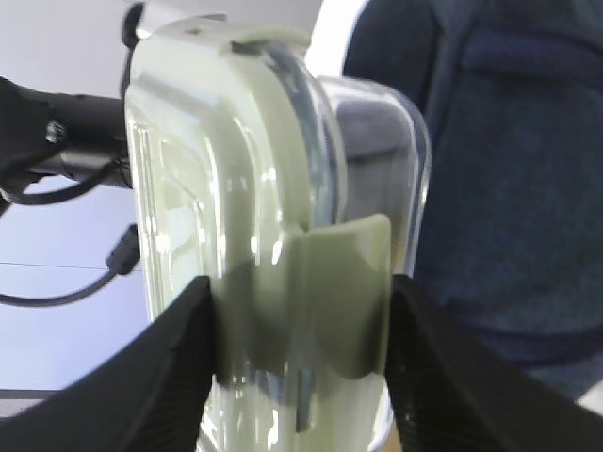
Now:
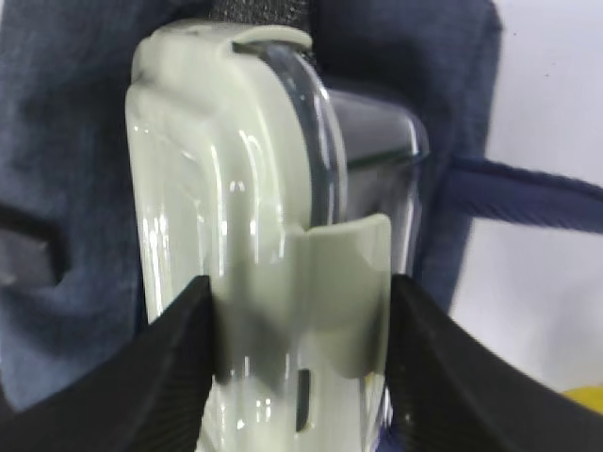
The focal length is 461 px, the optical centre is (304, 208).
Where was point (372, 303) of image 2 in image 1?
moved
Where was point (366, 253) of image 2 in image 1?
moved
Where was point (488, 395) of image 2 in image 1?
on the gripper
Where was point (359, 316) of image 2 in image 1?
moved
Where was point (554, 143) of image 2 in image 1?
out of view
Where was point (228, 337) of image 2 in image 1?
moved
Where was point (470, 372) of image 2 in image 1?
on the gripper
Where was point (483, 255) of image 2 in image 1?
out of view
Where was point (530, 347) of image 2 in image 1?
out of view
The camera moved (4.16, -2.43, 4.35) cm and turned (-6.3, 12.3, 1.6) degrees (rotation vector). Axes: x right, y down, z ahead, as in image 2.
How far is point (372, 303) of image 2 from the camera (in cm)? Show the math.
In image 1: it moved, so can't triangulate
Depth ≈ 10.0 cm
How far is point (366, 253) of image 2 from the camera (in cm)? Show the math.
In image 1: it moved, so can't triangulate
Depth ≈ 9.5 cm
